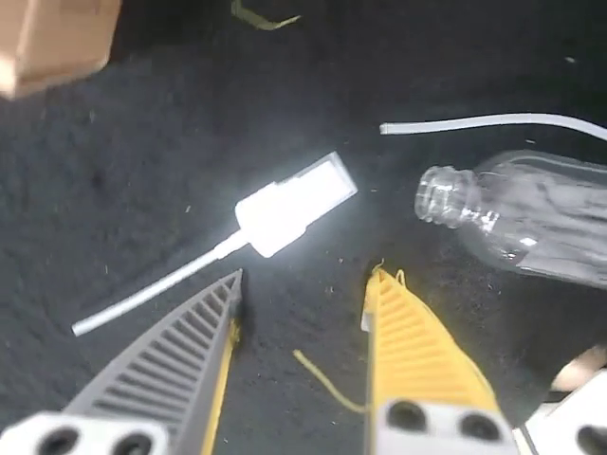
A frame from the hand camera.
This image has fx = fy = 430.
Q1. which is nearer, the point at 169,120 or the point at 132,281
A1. the point at 169,120

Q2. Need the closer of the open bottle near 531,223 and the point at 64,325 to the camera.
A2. the open bottle near 531,223

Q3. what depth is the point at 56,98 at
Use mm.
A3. about 168 millimetres

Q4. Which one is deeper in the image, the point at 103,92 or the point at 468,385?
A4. the point at 103,92

